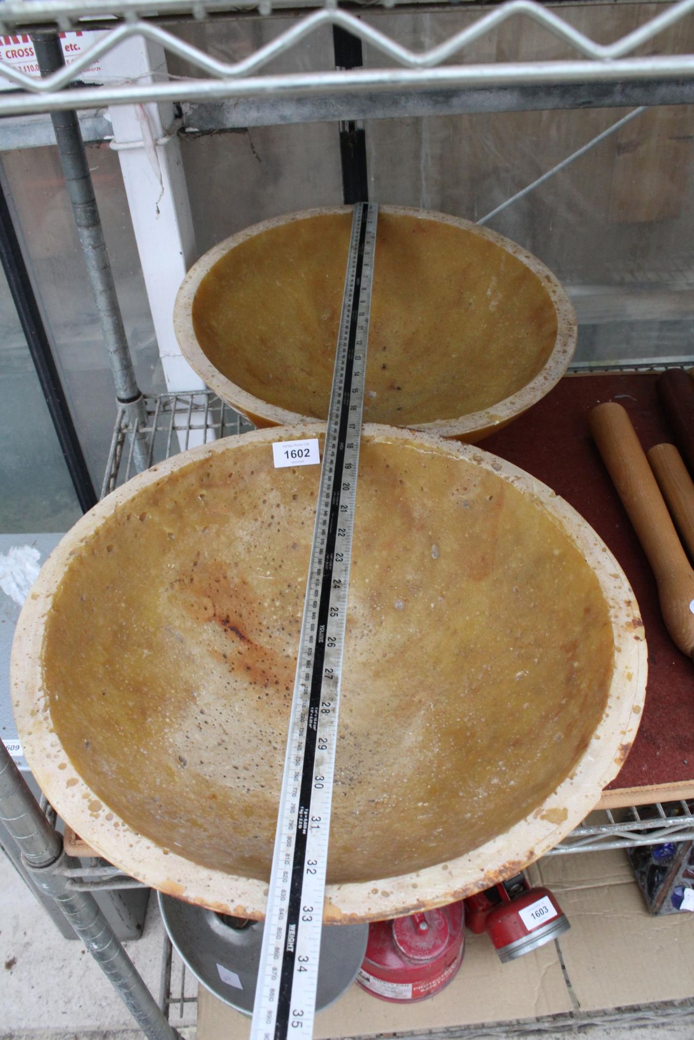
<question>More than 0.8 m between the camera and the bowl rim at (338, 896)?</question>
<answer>Nope.</answer>
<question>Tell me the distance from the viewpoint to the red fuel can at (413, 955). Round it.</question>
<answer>Roughly 0.90 m.</answer>
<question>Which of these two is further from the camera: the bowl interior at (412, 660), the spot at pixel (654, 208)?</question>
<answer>The spot at pixel (654, 208).</answer>
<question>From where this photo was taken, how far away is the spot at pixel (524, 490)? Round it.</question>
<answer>Roughly 0.72 m.</answer>
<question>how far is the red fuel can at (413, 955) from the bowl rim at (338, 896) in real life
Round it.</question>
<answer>Roughly 0.38 m.</answer>
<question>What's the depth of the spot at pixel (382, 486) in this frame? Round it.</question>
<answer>Roughly 0.77 m.</answer>
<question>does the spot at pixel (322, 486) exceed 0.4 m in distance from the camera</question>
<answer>Yep.</answer>
